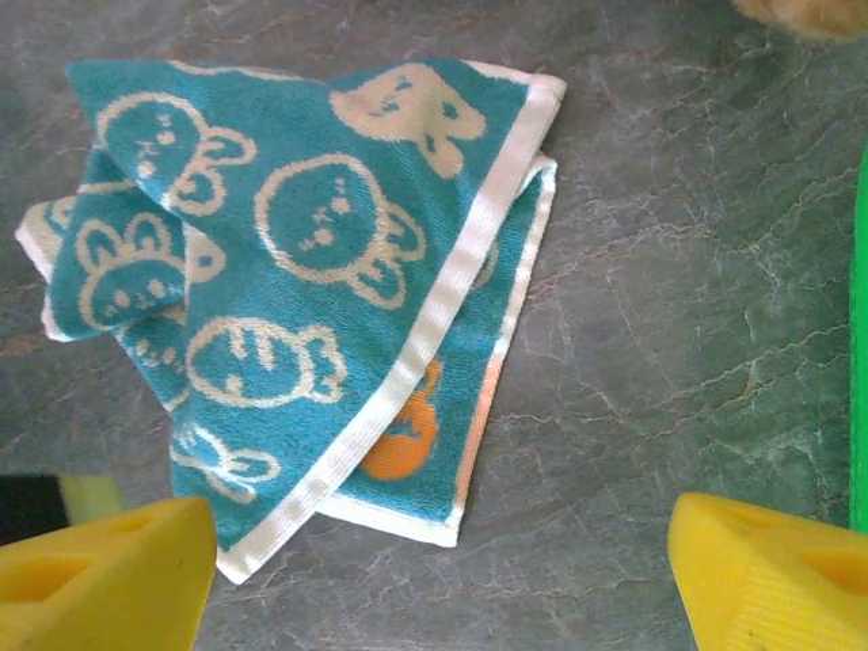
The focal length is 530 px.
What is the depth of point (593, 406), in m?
0.210
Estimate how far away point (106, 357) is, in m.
0.272
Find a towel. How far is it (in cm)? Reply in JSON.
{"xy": [305, 251], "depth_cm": 19.3}
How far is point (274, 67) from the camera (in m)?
0.257
